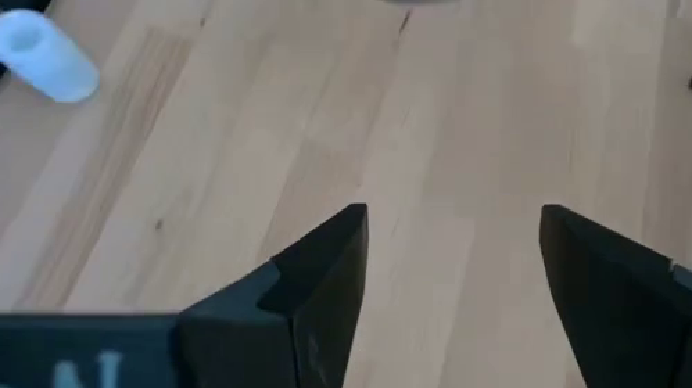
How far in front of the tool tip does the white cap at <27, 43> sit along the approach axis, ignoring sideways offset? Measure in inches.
~5.9in.
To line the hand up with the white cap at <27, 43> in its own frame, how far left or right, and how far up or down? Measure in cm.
Left: 21.9cm, up: 2.6cm.
